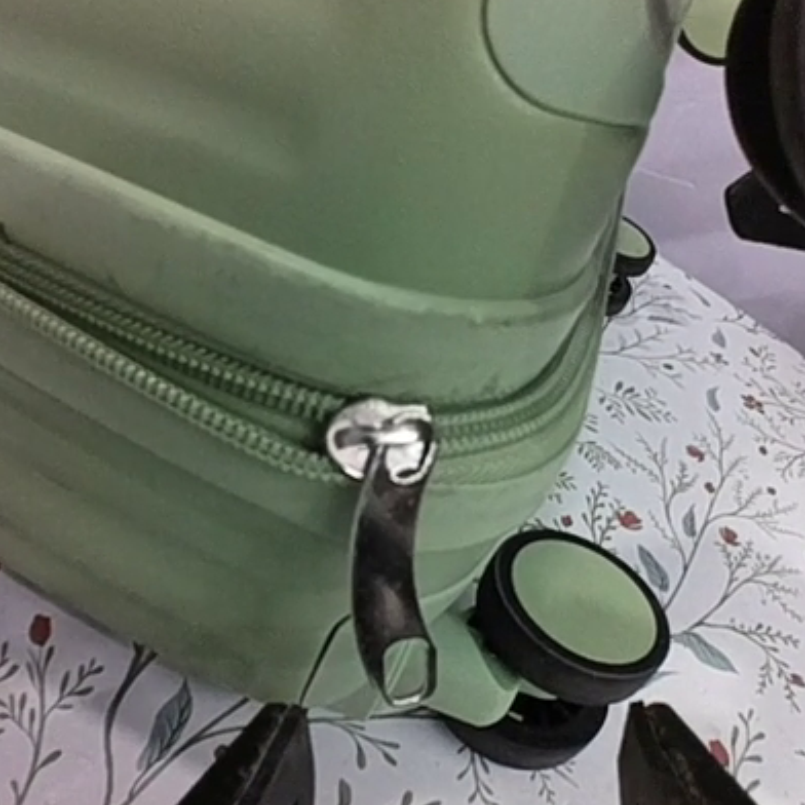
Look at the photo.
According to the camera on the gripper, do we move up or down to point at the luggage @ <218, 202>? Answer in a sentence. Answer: In my own camera frame, to point at the luggage @ <218, 202> I have to go up.
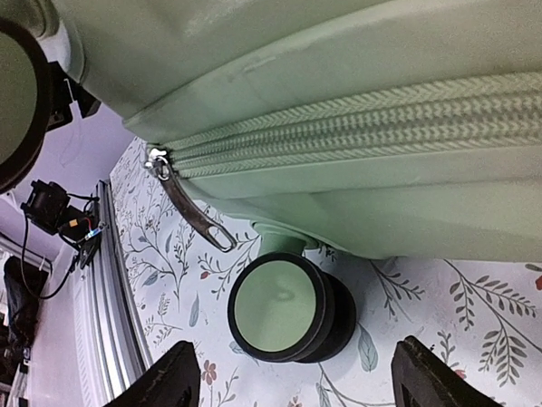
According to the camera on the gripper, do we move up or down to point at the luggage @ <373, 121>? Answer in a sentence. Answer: In my own camera frame, to point at the luggage @ <373, 121> I have to go up.
